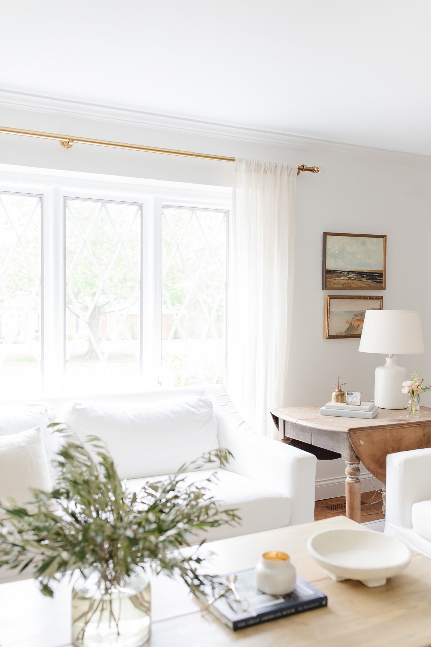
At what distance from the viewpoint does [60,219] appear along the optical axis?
130 inches

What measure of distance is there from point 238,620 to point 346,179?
3.19 metres

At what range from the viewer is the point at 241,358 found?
11.4 ft

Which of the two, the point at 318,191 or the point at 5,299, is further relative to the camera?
the point at 318,191

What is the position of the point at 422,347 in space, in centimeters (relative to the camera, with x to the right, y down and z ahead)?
(121, 14, 326)

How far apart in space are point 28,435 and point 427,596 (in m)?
1.66

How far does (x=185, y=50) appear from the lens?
7.92 ft

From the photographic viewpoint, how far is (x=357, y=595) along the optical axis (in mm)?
1507

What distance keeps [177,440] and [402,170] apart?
8.68 feet

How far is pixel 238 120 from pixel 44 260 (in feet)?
4.69

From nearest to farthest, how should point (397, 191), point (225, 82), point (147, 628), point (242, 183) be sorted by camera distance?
point (147, 628) < point (225, 82) < point (242, 183) < point (397, 191)

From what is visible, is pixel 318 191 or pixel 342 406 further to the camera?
pixel 318 191

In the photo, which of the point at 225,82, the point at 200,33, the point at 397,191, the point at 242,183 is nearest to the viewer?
the point at 200,33

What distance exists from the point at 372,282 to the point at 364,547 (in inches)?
101

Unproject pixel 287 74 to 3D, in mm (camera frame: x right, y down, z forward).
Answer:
(345, -1188, 2654)

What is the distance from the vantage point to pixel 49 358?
331 centimetres

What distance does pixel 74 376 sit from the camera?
339cm

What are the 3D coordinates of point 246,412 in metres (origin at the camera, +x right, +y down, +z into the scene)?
(0.19, 0.56, 3.48)

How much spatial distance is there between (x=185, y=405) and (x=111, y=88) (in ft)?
5.57

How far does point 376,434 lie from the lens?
288cm

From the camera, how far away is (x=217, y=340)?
3762 mm

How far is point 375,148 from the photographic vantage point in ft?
12.7

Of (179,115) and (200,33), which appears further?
(179,115)
